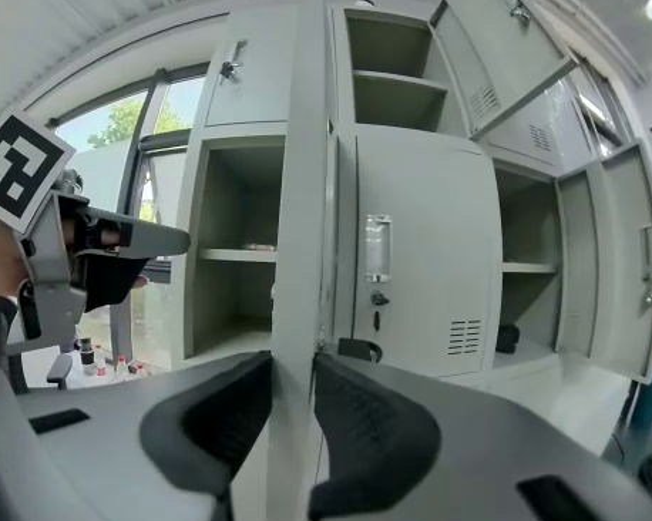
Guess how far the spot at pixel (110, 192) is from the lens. 39.5 in
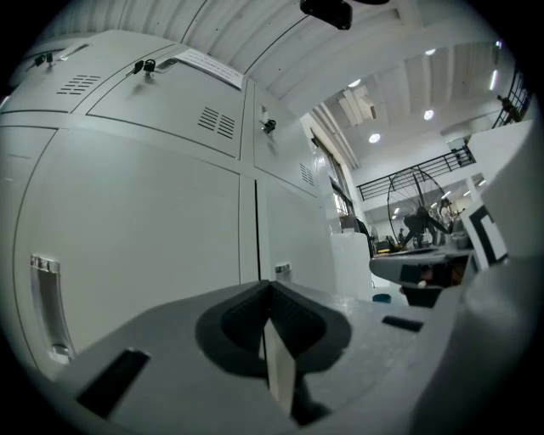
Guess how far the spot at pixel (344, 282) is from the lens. 14.2 in
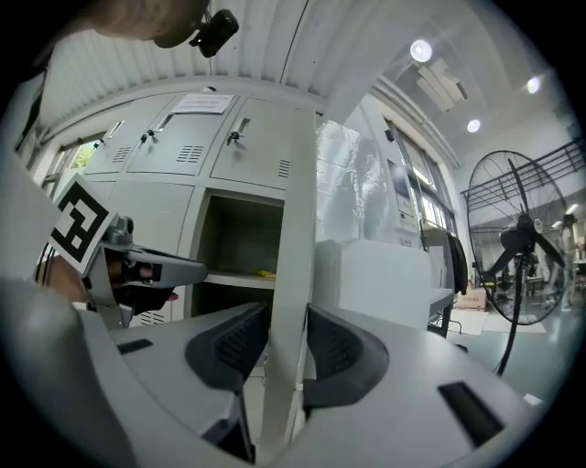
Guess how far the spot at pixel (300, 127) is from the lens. 4.7 in
